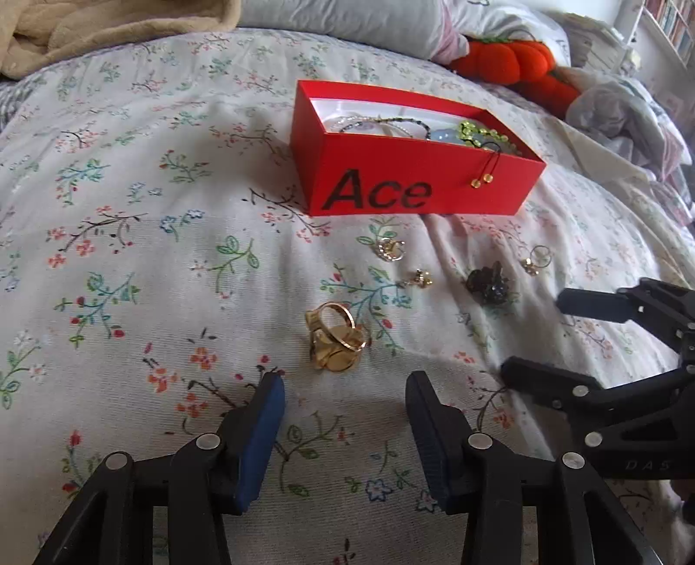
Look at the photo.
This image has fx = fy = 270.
### Where along the depth axis is the point at (184, 154), counting from the camera? No need to be exact.
Roughly 19 cm.

### Distance of the point at (537, 162) from the lens? No need to be exact.
Roughly 20 cm.

### Which is at less depth: the point at (369, 33) or the point at (402, 200)?
The point at (402, 200).

### So how far away from us is the point at (124, 363) in this picture? No need to be exact.
Roughly 10 cm.

### Between the point at (537, 162) and the point at (184, 154), what's the distance? No need to be exact.
Roughly 26 cm.

### What's the z-distance of the point at (258, 115) from the camera? No need to be exact.
Roughly 25 cm.

### How much distance lies between the point at (124, 363) and the point at (414, 156), point to point? No need to be exact.
Roughly 18 cm.

